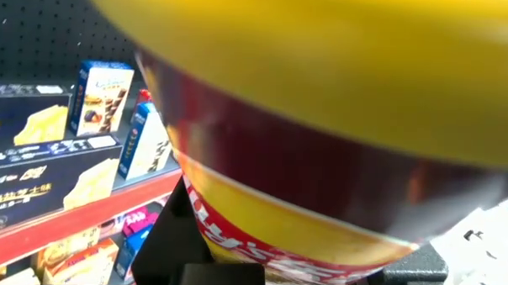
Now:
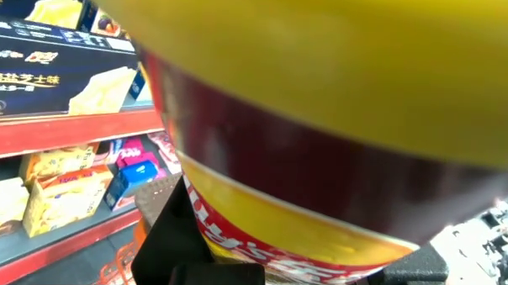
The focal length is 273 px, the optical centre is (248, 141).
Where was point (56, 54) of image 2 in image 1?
[45, 167]
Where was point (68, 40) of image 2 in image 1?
[54, 153]
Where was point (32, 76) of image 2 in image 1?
[27, 190]
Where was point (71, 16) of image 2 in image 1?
[59, 119]
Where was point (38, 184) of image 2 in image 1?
[48, 272]
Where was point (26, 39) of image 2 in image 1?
[18, 163]
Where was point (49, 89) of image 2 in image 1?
[43, 195]
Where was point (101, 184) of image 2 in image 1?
[108, 258]
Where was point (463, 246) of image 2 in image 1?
[489, 248]
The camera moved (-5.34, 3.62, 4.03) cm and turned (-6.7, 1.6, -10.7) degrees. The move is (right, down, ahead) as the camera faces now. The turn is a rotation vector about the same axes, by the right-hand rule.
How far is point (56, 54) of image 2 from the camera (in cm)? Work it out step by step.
Same point in image 1: (45, 167)
Lens distortion: small
With the camera's turn undone = (45, 167) rotated by (6.7, -1.6, 10.7) degrees = (34, 96)
Shift in y = 96 − 54 = 42 px
Pixels from centre = 96 − 141 = -45 px
Depth = (focal length × move down − pixels from centre × move ahead) / shift = (273 × 3.62 − (-45) × 4.03) / 42 = (988.26 − (-181.35)) / 42 = 1169.61 / 42 = 27.8 cm
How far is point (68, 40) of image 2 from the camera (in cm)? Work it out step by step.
Same point in image 1: (54, 153)
Lens distortion: small
With the camera's turn undone = (54, 153) rotated by (6.7, -1.6, 10.7) degrees = (45, 83)
Shift in y = 83 − 40 = 43 px
Pixels from centre = 83 − 141 = -58 px
Depth = (focal length × move down − pixels from centre × move ahead) / shift = (273 × 3.62 − (-58) × 4.03) / 43 = (988.26 − (-233.74)) / 43 = 1222 / 43 = 28.4 cm
